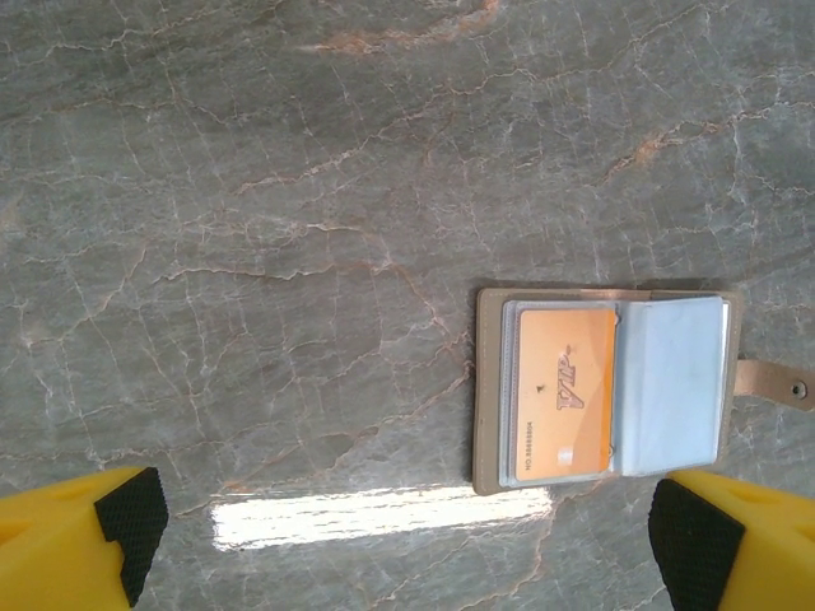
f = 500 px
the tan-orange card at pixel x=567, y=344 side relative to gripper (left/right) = right
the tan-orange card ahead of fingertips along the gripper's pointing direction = 5.9 inches
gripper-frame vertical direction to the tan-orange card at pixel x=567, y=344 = down
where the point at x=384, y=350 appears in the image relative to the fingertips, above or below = above
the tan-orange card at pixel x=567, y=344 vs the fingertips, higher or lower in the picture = higher
